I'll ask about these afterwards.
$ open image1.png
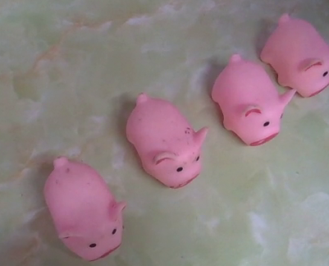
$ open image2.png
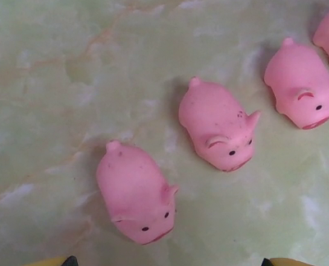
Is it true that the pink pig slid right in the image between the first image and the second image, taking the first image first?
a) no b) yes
b
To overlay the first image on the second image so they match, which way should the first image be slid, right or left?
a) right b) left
a
